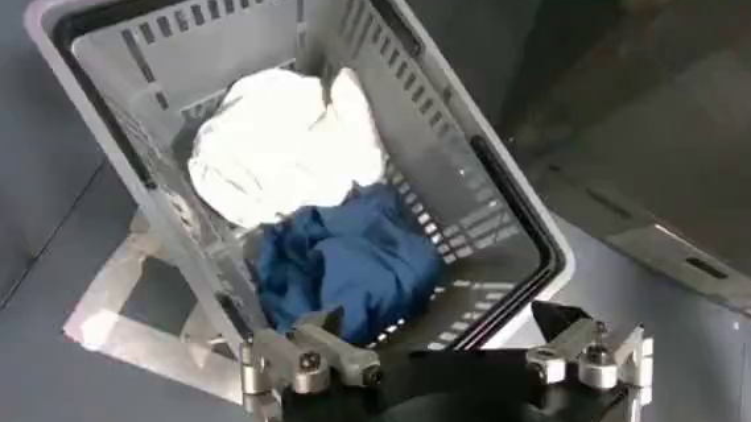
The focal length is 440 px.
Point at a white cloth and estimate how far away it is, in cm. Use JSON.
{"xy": [284, 141], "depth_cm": 51.8}
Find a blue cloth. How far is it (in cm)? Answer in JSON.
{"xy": [350, 260], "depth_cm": 46.2}
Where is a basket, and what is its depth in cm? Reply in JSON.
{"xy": [529, 228], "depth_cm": 43.8}
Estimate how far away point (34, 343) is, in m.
0.465
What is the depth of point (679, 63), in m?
0.383
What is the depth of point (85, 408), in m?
0.463
